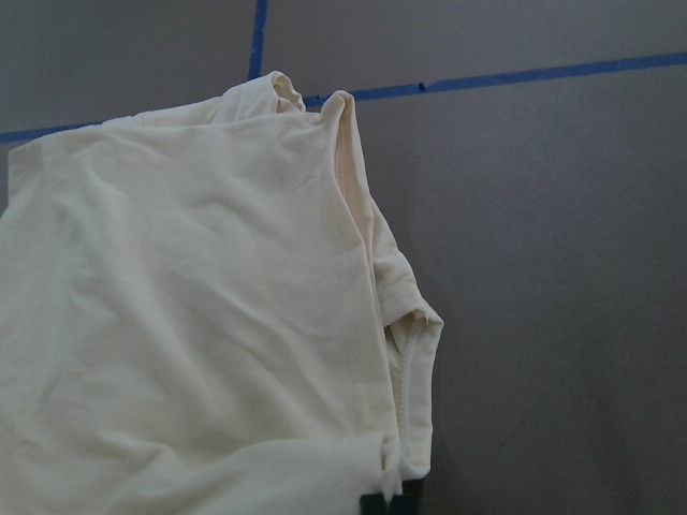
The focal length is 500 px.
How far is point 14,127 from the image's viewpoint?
407mm

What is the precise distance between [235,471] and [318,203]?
0.157m

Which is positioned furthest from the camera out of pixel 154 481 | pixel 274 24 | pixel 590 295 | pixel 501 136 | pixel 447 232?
pixel 274 24

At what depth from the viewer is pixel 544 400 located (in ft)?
0.806

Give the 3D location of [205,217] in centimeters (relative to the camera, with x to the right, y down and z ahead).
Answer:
(-8.8, -2.4, 31.4)

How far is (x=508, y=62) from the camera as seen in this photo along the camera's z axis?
349 mm

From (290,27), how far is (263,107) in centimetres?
9.7

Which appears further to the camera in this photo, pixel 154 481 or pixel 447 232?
pixel 447 232

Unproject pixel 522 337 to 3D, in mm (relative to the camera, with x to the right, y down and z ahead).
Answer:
(94, 43, 262)

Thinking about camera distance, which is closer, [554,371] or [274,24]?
[554,371]

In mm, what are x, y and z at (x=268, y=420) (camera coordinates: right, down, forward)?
(-39, 85, 256)

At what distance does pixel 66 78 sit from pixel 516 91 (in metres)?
0.368

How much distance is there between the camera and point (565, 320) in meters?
0.262

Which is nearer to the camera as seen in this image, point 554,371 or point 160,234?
point 554,371

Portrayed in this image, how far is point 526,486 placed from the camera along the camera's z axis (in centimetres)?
23.0

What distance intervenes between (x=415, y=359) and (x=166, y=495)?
0.452 feet

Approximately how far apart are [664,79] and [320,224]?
0.797ft

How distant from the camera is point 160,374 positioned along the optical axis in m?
0.273

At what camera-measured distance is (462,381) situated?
10.10 inches

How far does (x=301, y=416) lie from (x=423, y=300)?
0.289 ft

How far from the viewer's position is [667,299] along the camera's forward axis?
0.259 metres

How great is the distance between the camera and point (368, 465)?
21.2cm

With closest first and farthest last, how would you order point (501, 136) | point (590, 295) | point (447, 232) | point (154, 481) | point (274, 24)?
point (154, 481), point (590, 295), point (447, 232), point (501, 136), point (274, 24)
